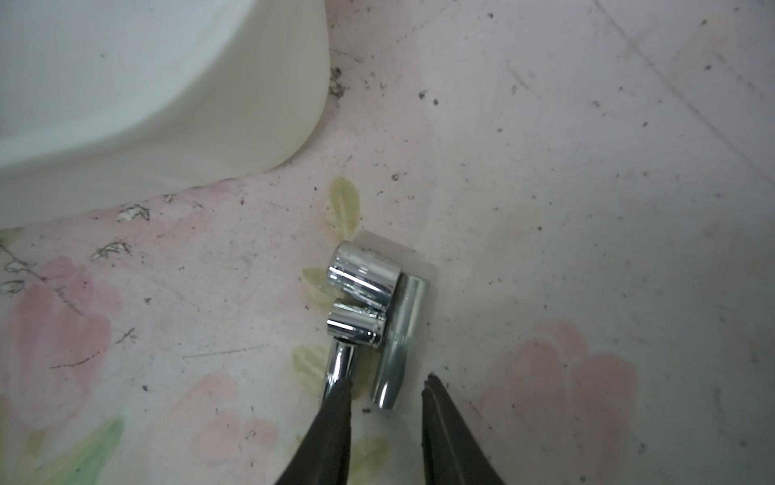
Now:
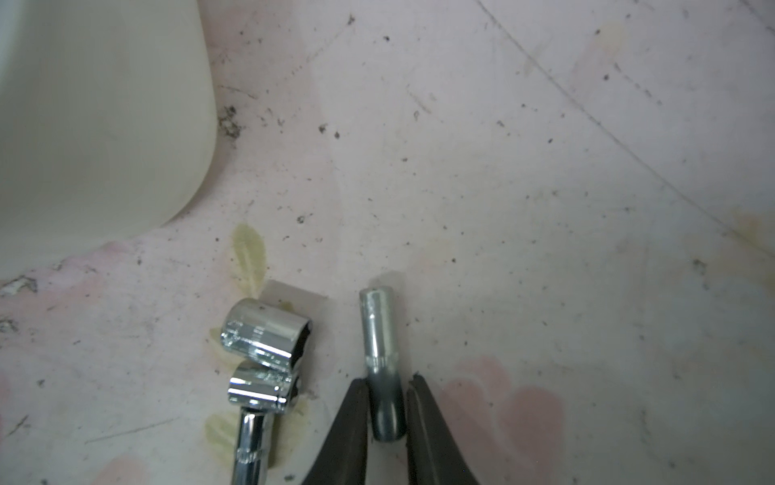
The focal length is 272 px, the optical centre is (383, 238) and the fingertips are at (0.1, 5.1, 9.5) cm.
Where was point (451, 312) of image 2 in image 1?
[533, 276]
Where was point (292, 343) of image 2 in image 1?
[393, 284]
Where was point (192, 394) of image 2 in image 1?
[282, 325]
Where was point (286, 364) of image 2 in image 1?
[385, 303]
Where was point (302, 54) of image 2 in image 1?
[407, 24]
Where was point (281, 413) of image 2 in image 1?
[369, 349]
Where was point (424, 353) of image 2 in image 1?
[504, 311]
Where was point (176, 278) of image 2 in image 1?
[275, 220]
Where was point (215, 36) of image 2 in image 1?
[327, 2]
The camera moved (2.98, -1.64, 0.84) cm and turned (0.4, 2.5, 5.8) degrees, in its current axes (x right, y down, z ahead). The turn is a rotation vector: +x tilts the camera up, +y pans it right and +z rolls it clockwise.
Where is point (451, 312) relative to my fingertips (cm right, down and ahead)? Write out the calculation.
Match in image 1: (533, 276)
Lens distortion: small
Corrected for the turn = (533, 276) rotated by (-0.4, -2.5, -5.8) degrees = (521, 263)
Disparity in x = 521 - 451 = 70 px
Pixels from centre = 521 - 383 = 138 px
Depth = (focal length * move right - pixels from centre * move ahead) / disparity = (272 * 2.98 - 138 * 0.84) / 70 = (810.56 - 115.92) / 70 = 694.64 / 70 = 9.9 cm
Right of the camera ≈ 2.5 cm
Down from the camera ≈ 2.5 cm
From the fingertips = (right, down, depth) - fingertips = (2.5, 2.5, 9.9) - (0.1, 5.1, 9.5) = (2.4, -2.6, 0.4) cm
Between the fingers? no
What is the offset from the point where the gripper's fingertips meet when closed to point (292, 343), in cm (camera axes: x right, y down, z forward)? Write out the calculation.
Match in image 1: (393, 284)
Lens distortion: small
Corrected for the turn = (393, 284) rotated by (-0.4, -2.5, -5.8) degrees = (386, 285)
Disparity in x = 386 - 292 = 94 px
Pixels from centre = 386 - 383 = 3 px
Depth = (focal length * move right - pixels from centre * move ahead) / disparity = (272 * 2.98 - 3 * 0.84) / 94 = (810.56 - 2.52) / 94 = 808.04 / 94 = 8.6 cm
Right of the camera ≈ -2.9 cm
Down from the camera ≈ 3.1 cm
From the fingertips = (right, down, depth) - fingertips = (-2.9, 3.1, 8.6) - (0.1, 5.1, 9.5) = (-3.0, -2.0, -0.9) cm
Between the fingers? no
